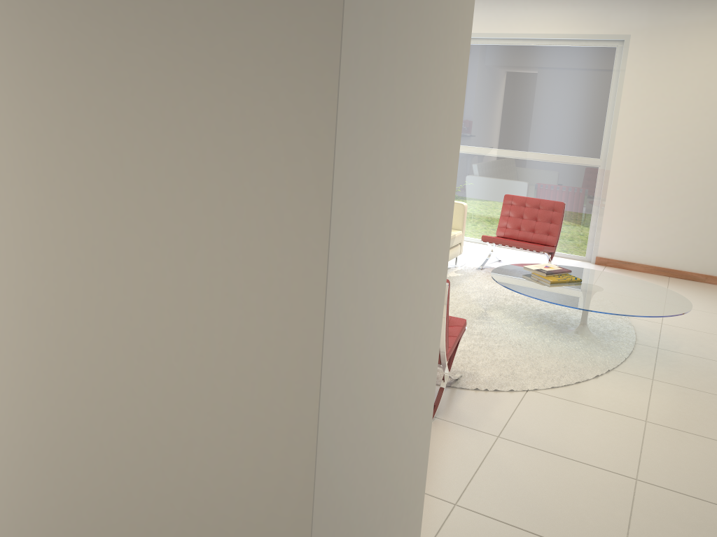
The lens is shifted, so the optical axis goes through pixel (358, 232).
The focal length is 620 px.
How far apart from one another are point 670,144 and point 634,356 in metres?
3.37

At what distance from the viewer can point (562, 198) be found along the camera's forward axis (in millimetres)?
7737

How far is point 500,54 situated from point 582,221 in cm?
234

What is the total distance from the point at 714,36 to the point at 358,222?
6792 mm

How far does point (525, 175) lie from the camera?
7.91 m

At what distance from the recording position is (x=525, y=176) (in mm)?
7907

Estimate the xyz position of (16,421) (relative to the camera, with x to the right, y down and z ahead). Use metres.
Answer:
(-1.12, 0.62, 2.03)

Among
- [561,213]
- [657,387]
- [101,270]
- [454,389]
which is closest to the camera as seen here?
[101,270]

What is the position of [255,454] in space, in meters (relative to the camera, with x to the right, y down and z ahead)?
(-0.26, 0.56, 1.55)

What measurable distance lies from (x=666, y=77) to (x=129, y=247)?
6902 mm

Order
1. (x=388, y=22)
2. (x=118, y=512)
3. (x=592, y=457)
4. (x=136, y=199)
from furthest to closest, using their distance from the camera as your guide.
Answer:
(x=592, y=457) > (x=118, y=512) > (x=136, y=199) > (x=388, y=22)

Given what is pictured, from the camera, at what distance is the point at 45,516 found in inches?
80.1

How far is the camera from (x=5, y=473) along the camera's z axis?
211cm

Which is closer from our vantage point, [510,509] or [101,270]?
[101,270]

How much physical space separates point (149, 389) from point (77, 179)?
2.01 feet

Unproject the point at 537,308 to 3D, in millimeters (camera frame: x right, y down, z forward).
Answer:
(1631, 701, 5650)

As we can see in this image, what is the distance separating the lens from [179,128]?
1.51m

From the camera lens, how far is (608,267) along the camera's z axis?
7487mm

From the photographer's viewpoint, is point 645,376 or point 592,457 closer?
point 592,457

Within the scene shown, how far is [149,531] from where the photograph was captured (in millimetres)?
1795

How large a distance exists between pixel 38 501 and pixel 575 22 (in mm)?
7215

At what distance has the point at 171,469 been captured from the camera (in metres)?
1.71
